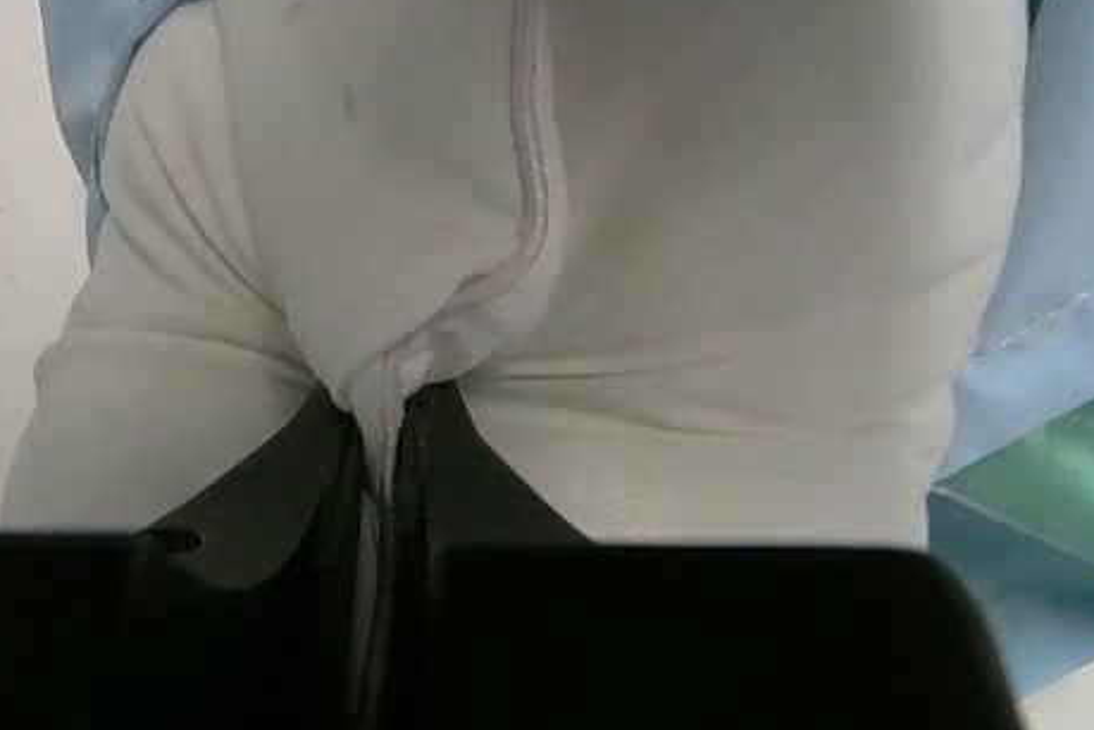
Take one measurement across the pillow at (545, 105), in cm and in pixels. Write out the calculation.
Real span ≈ 14.7 cm
Opposite edges: (121, 97), (1020, 116)
Span in the image = √((1020 − 121)² + (116 − 97)²) = 899 px
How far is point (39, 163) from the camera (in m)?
0.413
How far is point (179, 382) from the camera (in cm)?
14.5
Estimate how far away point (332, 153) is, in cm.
13.2
